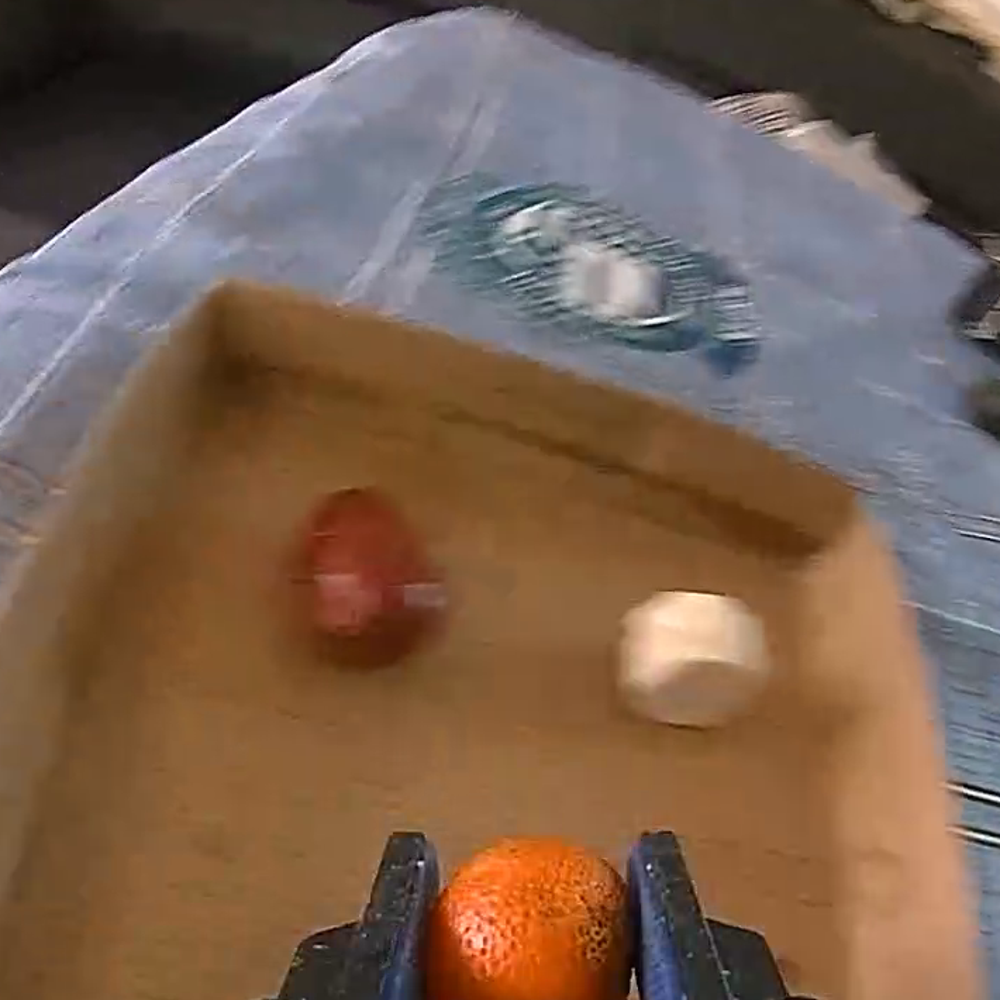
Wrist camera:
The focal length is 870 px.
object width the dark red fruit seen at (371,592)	3.0 cm.
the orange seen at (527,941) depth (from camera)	9.9 cm.
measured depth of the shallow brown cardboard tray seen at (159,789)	16.1 cm.
